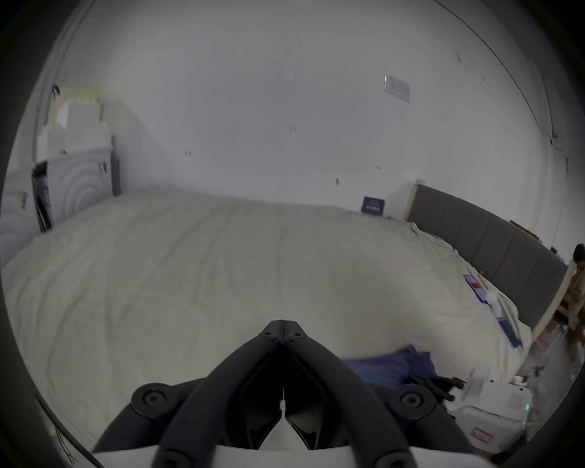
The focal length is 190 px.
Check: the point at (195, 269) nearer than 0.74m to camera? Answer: Yes
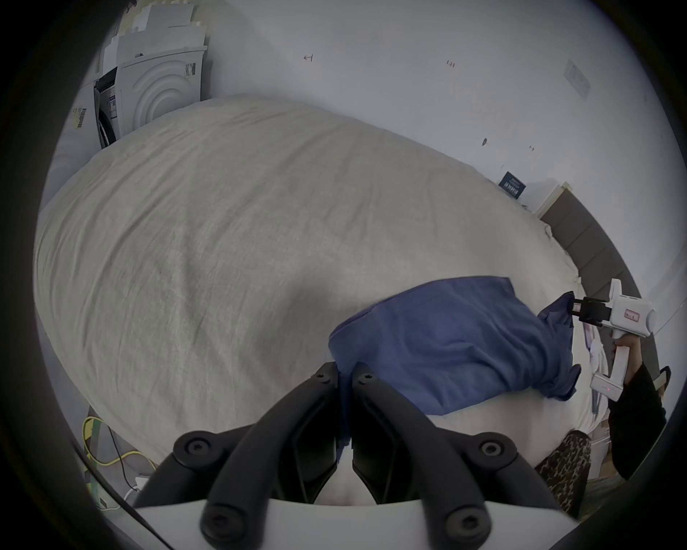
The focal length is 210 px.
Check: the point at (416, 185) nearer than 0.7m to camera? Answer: Yes
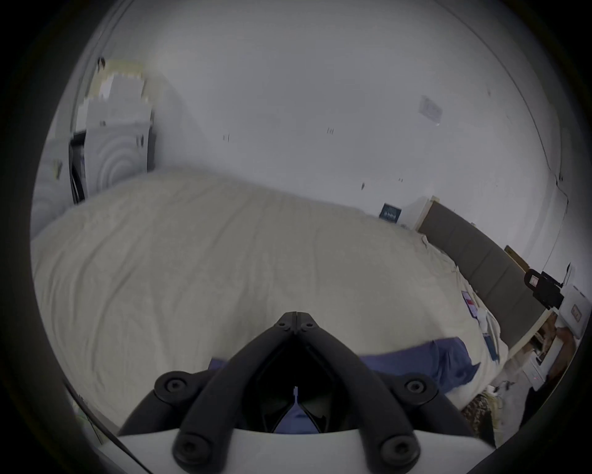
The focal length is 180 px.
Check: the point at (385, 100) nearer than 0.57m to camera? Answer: No
